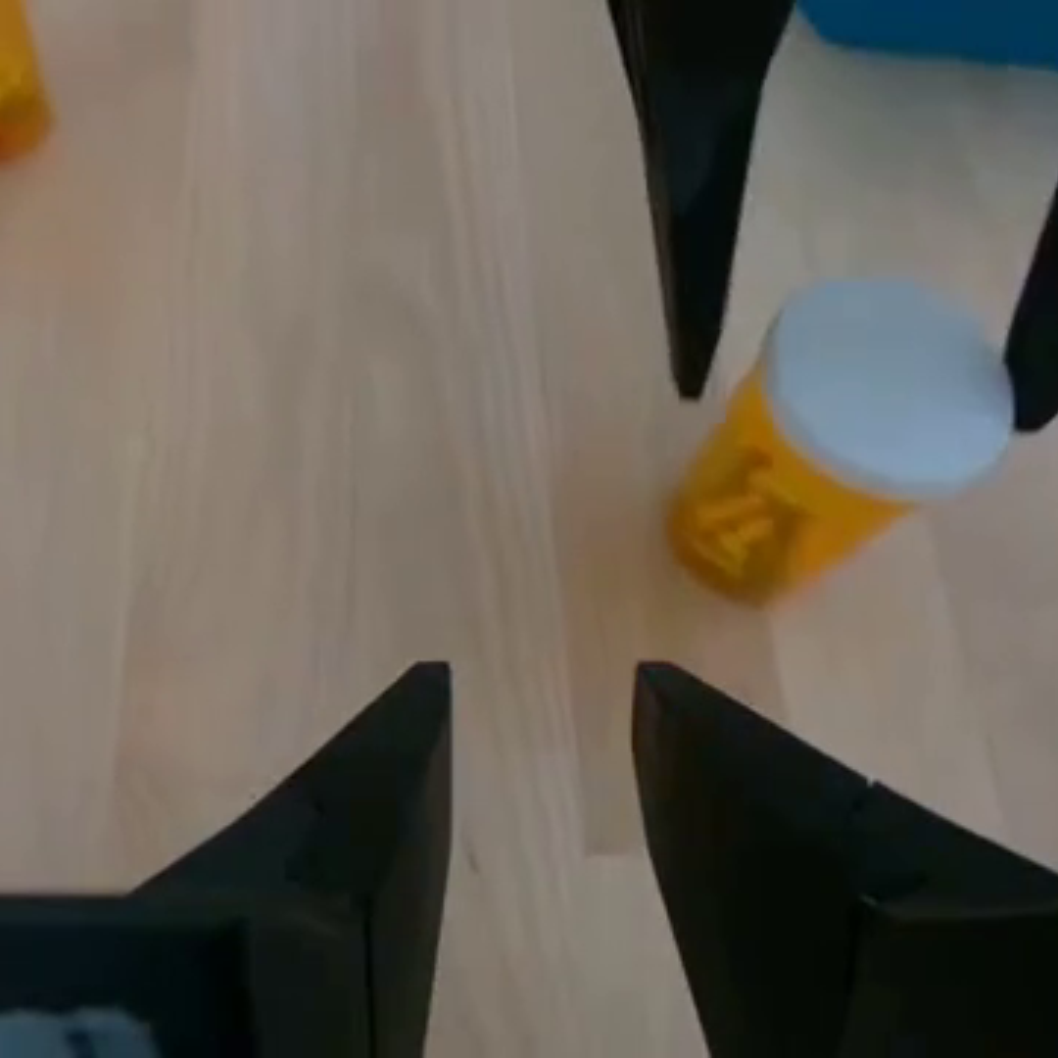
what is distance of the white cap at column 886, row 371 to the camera That's 16.6cm.
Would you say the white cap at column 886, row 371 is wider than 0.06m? no
